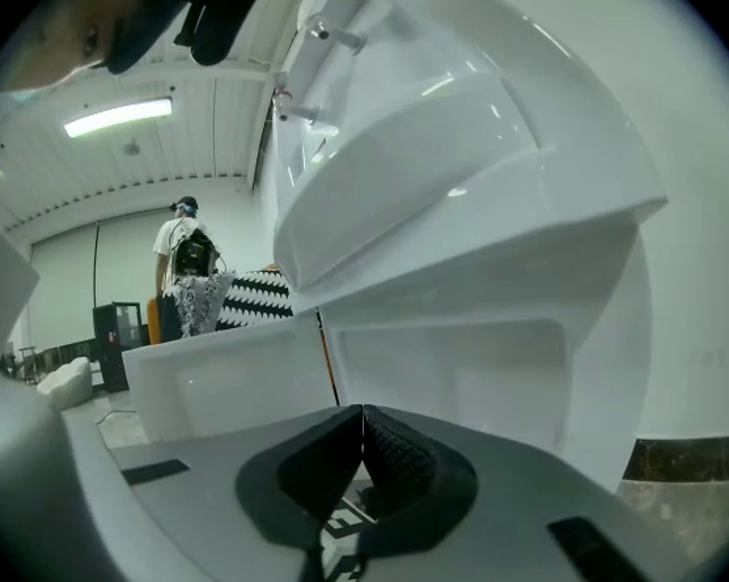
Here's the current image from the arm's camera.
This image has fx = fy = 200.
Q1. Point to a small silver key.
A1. no small silver key in view

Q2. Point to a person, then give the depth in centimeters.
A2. <190, 277>, 45.0 cm

